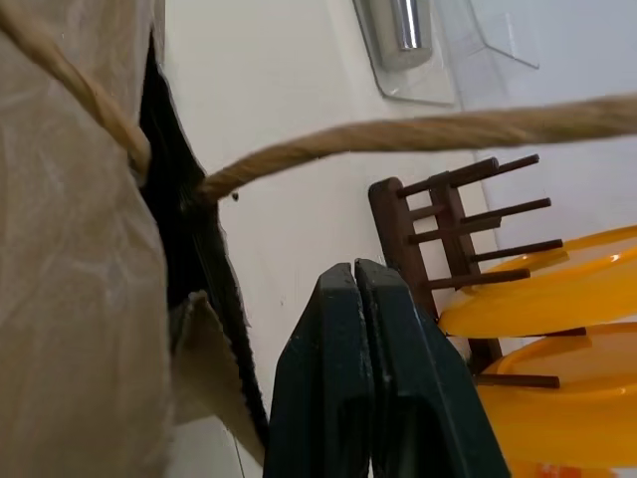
- How far does the rack @ (439, 248) lie from the point of view of this shot, in m?
- 0.371m
- Who's farther from the camera here, point (330, 292) or point (337, 94)?
- Point (337, 94)
- What's the z-distance of point (447, 82) from the camera, in m?
- 0.490m
